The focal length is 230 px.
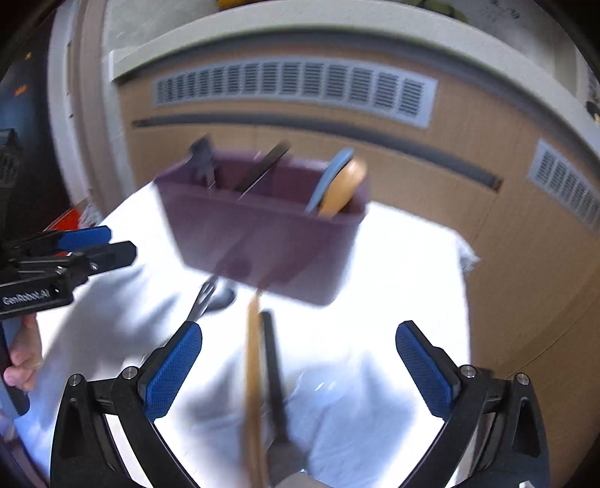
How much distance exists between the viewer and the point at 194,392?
146mm

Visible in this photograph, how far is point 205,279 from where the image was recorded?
9.14 inches

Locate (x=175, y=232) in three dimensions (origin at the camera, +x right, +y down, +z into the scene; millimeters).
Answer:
(-121, -22, 205)

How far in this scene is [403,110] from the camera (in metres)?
0.262

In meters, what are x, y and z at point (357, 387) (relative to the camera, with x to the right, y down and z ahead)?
(0.047, 0.106, 0.159)

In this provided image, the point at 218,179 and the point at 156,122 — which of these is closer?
the point at 218,179

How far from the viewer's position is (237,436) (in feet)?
0.408

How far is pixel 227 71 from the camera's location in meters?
0.308

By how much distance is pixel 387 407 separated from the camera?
145 mm

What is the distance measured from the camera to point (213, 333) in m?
0.188

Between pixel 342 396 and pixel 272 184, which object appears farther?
pixel 272 184

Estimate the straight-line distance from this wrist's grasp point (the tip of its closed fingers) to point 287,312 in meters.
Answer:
0.084

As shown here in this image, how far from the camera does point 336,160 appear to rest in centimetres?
19.1

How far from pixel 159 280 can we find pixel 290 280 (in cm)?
14.9

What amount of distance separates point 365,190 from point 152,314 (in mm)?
230

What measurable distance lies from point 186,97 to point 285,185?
1.242 feet

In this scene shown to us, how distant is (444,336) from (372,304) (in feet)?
0.286

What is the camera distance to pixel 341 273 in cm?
19.0

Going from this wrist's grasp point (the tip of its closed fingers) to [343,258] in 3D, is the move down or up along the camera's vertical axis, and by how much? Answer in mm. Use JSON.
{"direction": "up", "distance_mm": 34}

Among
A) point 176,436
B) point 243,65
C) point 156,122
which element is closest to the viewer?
point 176,436

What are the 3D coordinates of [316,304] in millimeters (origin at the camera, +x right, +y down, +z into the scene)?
(17, 46, 213)

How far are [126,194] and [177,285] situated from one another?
2.078ft

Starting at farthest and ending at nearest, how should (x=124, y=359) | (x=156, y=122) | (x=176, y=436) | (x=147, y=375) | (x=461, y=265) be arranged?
(x=156, y=122)
(x=461, y=265)
(x=124, y=359)
(x=176, y=436)
(x=147, y=375)

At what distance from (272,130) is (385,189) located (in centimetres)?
22.2

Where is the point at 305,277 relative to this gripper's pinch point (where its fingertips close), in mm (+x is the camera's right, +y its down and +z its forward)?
(5, -18, 62)

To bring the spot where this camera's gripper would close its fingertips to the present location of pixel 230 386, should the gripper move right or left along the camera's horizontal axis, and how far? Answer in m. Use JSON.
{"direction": "left", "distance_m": 0.054}

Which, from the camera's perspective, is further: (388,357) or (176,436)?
(388,357)
